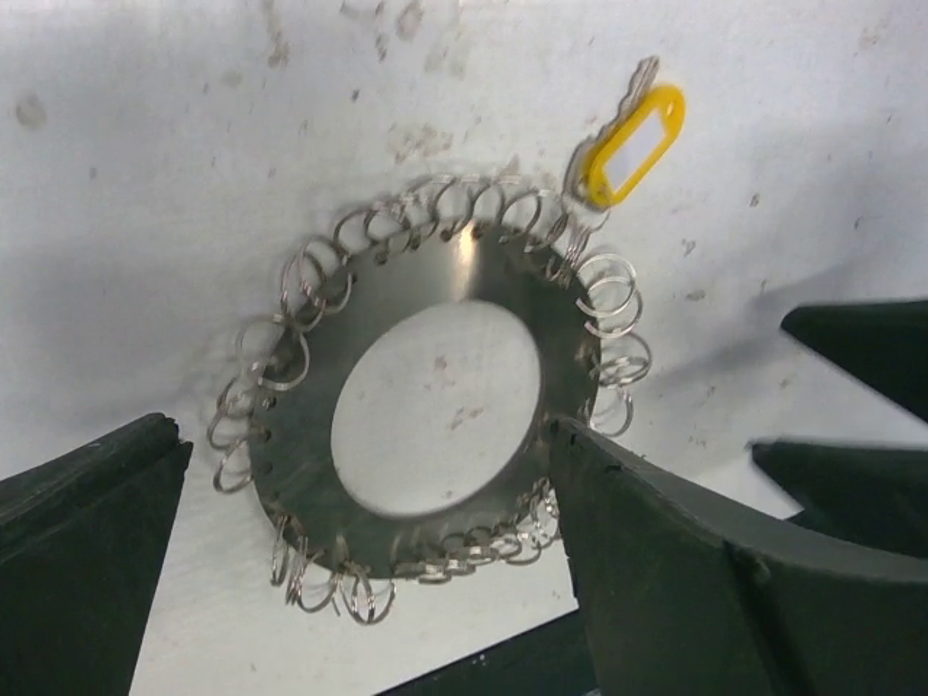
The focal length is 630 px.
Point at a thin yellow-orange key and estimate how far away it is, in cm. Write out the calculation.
Pixel: (619, 163)
Opposite edges: (588, 199), (681, 93)
Size in the image = √((681 − 588)² + (199 − 93)²) = 141 px
Real size ≈ 5.1 cm
Distance = focal length × real size ÷ size in the image = 630 × 5.1 ÷ 141 = 22.8 cm
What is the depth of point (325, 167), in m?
0.177
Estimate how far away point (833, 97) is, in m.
0.253
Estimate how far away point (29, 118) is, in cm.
14.4
